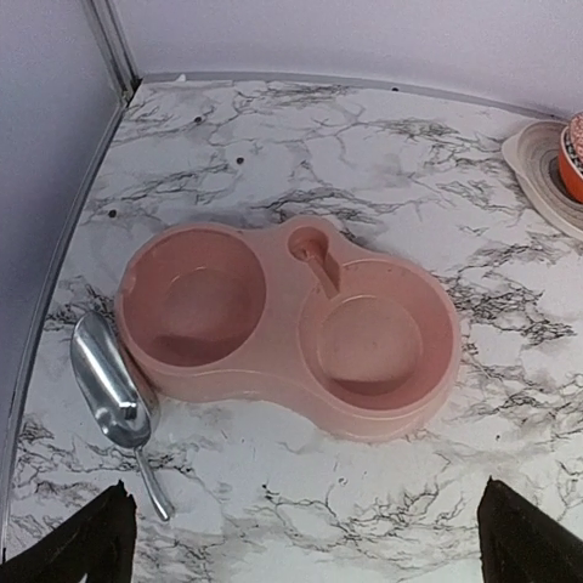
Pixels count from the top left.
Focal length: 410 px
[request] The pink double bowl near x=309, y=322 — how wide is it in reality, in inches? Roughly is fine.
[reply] 6
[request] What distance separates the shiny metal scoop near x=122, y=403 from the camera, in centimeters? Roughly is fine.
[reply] 30
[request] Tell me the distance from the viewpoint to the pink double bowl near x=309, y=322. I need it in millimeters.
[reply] 328
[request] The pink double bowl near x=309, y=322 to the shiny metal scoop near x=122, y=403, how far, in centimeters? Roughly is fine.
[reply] 17
